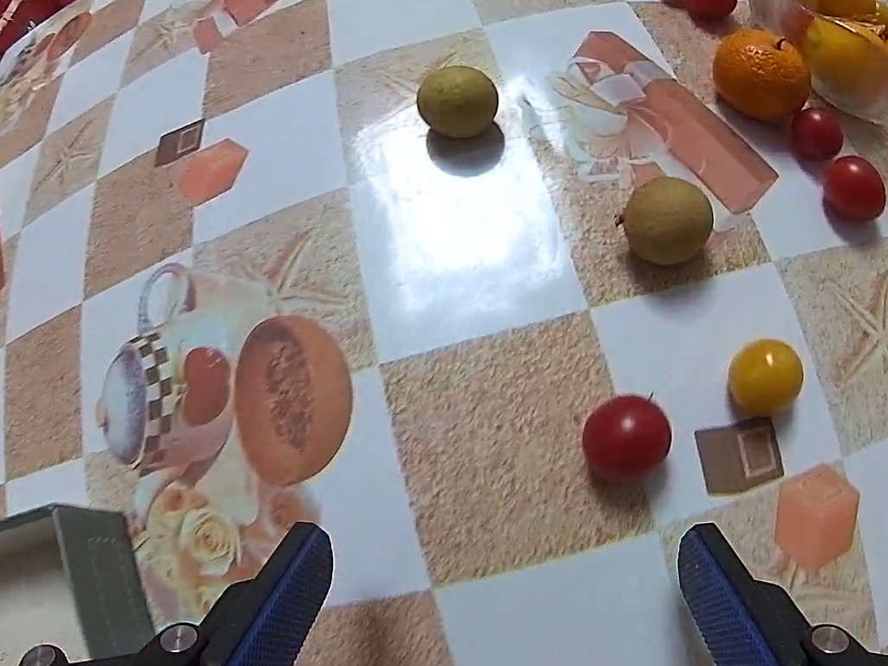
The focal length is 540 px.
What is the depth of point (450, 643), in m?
0.137
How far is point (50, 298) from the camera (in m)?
0.174
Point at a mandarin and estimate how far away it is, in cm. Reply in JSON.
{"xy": [761, 74], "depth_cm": 14.4}
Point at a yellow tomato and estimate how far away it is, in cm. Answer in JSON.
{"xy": [766, 377], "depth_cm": 13.1}
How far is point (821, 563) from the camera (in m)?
0.133
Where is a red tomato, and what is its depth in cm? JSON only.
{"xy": [625, 438], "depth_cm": 12.7}
